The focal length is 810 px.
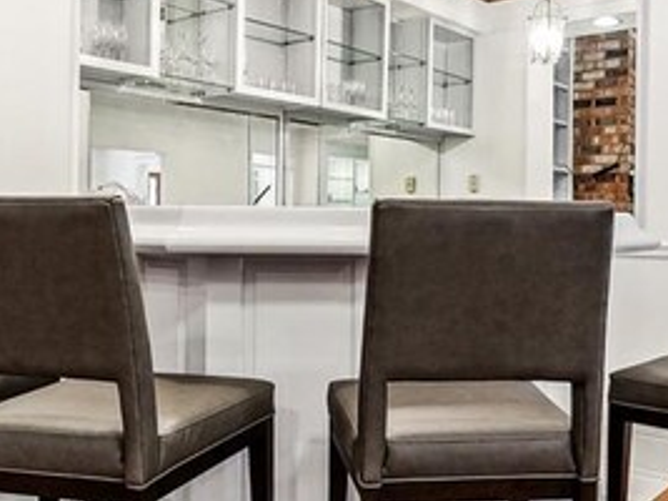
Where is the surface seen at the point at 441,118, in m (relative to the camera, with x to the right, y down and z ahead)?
(0.71, -0.87, 5.27)

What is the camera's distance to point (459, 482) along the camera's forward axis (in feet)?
4.47

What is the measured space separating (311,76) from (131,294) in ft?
10.5

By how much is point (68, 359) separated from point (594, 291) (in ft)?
2.79

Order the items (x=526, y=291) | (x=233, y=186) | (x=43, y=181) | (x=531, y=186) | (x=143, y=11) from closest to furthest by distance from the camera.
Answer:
(x=526, y=291)
(x=43, y=181)
(x=143, y=11)
(x=233, y=186)
(x=531, y=186)

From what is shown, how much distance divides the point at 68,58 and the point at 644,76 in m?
2.15

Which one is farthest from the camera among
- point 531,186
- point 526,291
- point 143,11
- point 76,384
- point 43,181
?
point 531,186

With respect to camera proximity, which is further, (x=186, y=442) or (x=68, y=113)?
(x=68, y=113)

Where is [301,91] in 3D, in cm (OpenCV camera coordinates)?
(-17, -85, 433)

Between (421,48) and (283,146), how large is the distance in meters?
1.23

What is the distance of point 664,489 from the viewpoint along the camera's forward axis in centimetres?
291

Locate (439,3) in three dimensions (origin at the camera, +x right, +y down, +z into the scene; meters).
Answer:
(0.69, -1.62, 5.23)

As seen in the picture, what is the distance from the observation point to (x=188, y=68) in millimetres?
3794

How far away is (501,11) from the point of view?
5543 millimetres

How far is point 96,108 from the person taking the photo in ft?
11.9

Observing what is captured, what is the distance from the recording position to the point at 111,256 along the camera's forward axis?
1.27 metres

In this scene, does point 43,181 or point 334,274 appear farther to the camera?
point 43,181

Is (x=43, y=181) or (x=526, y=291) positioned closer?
(x=526, y=291)

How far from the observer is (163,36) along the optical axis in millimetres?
3752

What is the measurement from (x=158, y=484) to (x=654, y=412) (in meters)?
1.08

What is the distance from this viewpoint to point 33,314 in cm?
131

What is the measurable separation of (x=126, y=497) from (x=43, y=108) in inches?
67.5

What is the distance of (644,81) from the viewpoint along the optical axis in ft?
10.3
